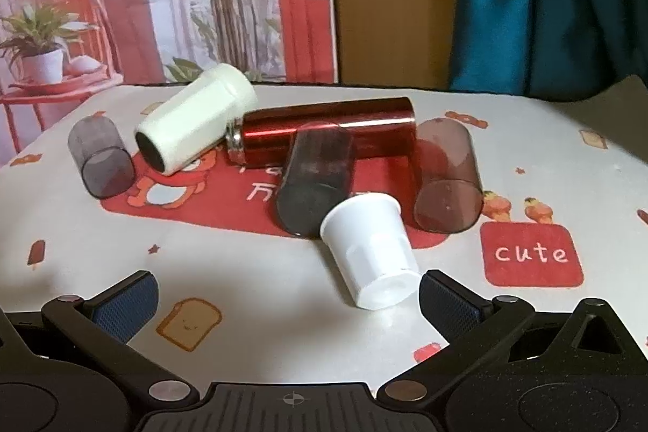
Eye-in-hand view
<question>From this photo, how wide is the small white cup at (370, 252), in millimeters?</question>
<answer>55 millimeters.</answer>
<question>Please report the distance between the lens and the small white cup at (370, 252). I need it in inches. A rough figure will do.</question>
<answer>11 inches.</answer>
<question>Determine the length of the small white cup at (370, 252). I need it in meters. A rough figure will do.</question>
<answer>0.09 meters.</answer>
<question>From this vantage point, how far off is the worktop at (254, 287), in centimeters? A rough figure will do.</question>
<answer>31 centimeters.</answer>
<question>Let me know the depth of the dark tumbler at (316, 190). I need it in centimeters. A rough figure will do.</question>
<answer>32 centimeters.</answer>
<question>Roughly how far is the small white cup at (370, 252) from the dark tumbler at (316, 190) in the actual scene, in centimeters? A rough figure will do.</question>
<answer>8 centimeters.</answer>
